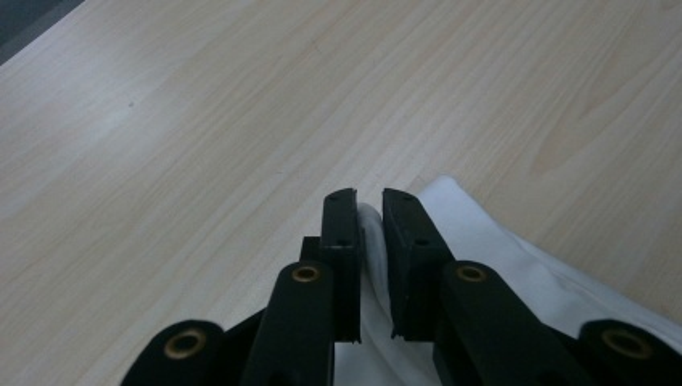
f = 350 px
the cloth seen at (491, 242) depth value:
17.0 cm.
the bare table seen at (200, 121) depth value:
22.8 cm.
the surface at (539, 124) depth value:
20.3 cm.
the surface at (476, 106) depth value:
21.1 cm.
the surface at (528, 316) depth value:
5.8 cm.
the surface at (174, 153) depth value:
22.2 cm.
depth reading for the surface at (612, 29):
22.0 cm.
